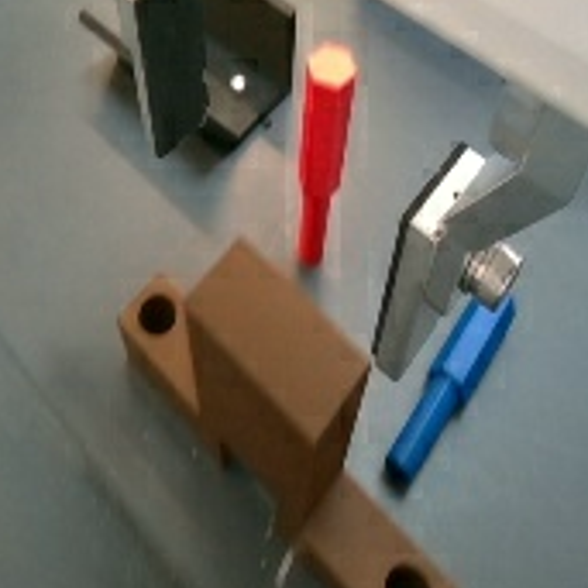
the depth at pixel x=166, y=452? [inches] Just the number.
10

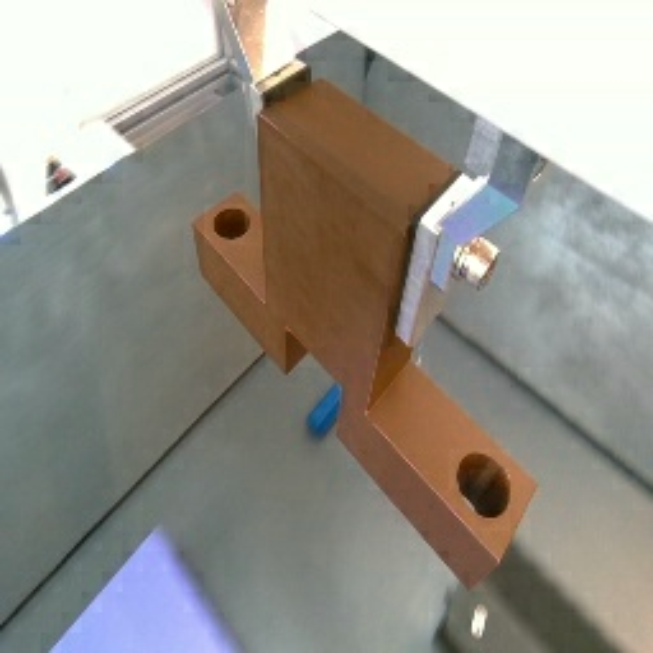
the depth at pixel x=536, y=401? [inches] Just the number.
18

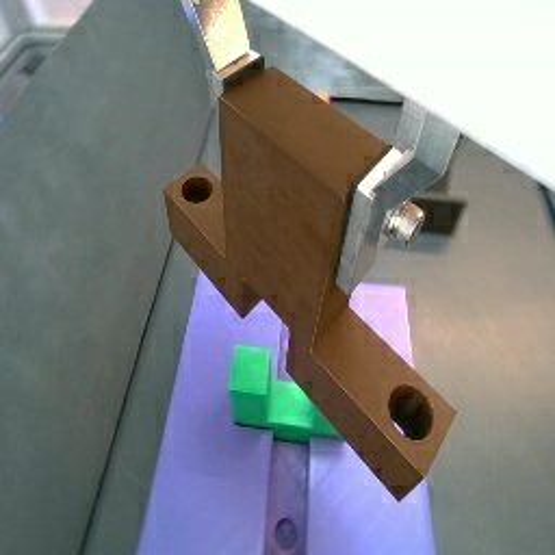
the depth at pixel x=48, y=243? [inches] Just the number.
14

